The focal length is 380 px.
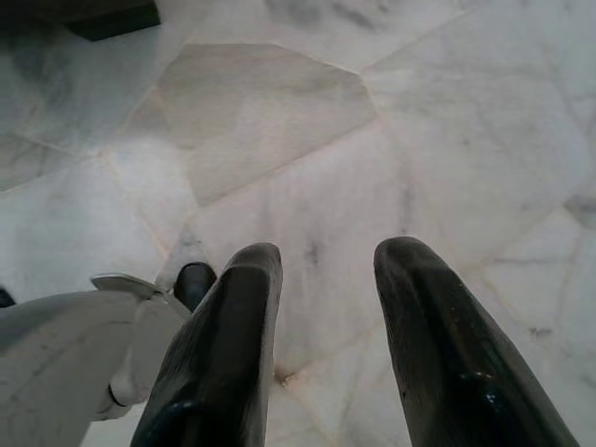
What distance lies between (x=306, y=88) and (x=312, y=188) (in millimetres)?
176

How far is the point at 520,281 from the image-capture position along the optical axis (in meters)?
0.676

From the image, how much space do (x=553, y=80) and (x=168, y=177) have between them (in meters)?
0.739

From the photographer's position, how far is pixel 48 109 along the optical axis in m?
0.622

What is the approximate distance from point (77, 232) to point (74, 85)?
0.810ft

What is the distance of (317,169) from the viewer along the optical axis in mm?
654

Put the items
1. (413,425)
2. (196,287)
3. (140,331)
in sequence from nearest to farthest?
(413,425), (140,331), (196,287)

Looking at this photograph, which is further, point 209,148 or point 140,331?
point 209,148

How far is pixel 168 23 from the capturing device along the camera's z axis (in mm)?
640

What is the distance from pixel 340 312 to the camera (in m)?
0.650

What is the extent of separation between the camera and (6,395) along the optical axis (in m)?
0.145

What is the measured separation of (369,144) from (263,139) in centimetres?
18.7

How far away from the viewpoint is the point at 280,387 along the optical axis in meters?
0.639

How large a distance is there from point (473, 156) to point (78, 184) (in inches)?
27.07

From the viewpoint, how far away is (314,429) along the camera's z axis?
2.105ft

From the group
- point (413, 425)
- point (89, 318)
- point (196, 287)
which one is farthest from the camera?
point (196, 287)

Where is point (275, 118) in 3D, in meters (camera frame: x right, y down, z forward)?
(-0.039, -0.173, 0.649)

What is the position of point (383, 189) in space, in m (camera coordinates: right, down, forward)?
(0.150, -0.052, 0.663)

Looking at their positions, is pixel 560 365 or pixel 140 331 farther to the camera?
pixel 560 365

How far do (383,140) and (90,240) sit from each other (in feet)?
1.728

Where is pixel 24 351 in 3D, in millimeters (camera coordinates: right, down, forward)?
(-118, 57, 161)

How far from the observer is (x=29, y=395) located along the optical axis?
0.152 metres
